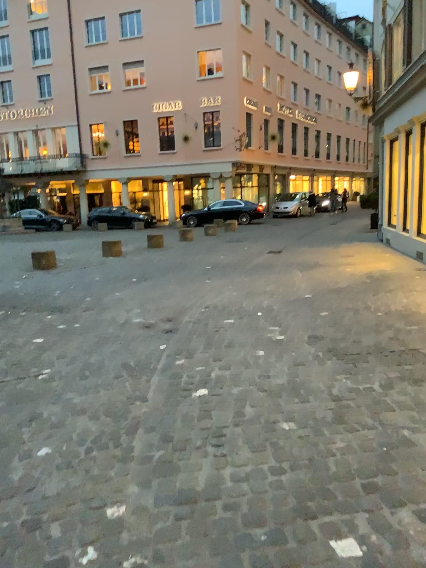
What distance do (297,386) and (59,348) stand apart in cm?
233

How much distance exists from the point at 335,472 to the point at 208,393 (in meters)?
1.19

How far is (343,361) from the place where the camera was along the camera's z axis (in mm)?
3709

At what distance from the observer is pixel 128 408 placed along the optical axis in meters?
3.07

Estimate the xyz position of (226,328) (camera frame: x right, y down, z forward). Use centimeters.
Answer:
(15, 52, 484)

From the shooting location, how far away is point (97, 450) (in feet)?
8.38

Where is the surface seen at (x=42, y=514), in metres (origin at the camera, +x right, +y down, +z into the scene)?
(-0.74, 1.03, 2.04)

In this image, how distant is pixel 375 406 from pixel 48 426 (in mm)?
2008

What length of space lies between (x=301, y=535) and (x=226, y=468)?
0.56 metres

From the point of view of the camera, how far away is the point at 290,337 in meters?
4.43

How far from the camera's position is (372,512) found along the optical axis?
1.93m

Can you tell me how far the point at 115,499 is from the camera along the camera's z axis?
2.12 m

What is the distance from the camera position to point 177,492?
2141mm

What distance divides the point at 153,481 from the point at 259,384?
1294 millimetres

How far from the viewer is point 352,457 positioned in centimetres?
235

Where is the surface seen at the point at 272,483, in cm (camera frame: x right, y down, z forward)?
(28, 95, 217)

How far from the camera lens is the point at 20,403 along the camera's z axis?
3.23m
